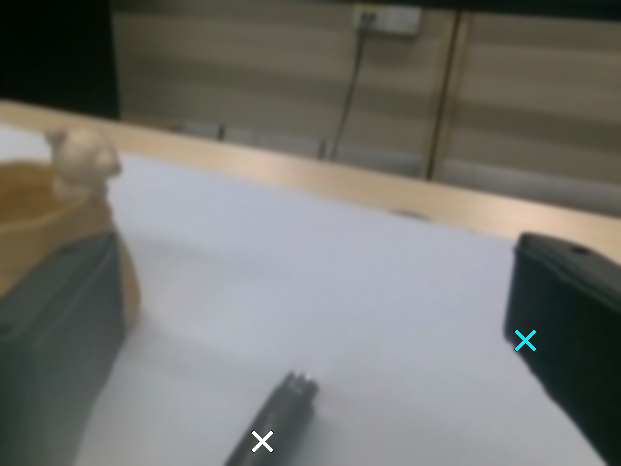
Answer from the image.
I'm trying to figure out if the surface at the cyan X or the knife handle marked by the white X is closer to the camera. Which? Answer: The surface at the cyan X.
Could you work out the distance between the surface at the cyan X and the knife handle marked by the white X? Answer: Around 4.7 in.
